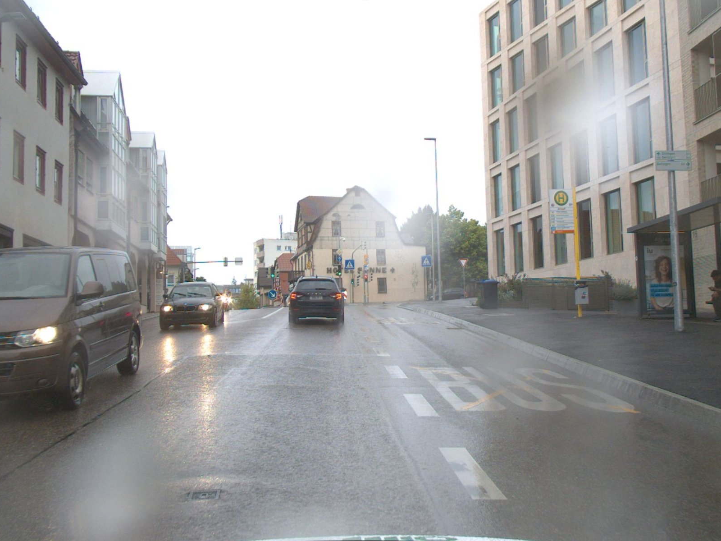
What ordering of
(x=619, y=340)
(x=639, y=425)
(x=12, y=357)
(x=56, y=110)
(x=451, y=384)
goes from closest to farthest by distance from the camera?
(x=639, y=425) → (x=12, y=357) → (x=451, y=384) → (x=619, y=340) → (x=56, y=110)

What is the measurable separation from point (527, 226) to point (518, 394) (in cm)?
3911

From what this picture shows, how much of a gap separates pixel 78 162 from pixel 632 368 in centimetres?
2251

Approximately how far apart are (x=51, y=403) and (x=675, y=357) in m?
9.22

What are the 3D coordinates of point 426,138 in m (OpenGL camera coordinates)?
(4.31, 8.18, -47.25)

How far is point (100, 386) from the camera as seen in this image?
9.96 meters

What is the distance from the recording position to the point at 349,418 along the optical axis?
7622mm

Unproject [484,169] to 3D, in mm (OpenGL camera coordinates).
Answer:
(9163, 7062, -53542)

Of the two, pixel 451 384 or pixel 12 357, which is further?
pixel 451 384

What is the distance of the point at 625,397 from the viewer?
9313mm

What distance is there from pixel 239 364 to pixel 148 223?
98.8 ft

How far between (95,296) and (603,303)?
2445 cm

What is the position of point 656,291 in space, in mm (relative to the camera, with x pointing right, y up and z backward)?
(8215, -543, -20150)

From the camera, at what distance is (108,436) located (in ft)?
23.1

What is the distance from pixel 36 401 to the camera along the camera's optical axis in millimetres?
8369

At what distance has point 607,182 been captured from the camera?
38.8m

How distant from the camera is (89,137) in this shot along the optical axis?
2811 centimetres

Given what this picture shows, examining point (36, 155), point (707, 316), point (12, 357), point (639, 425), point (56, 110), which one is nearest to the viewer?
point (639, 425)

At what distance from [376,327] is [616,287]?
2639 cm

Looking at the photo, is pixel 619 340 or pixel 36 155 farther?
pixel 36 155

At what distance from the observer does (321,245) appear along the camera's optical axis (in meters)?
79.9

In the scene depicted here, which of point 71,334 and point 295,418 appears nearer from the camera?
point 295,418

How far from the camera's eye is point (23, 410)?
826cm
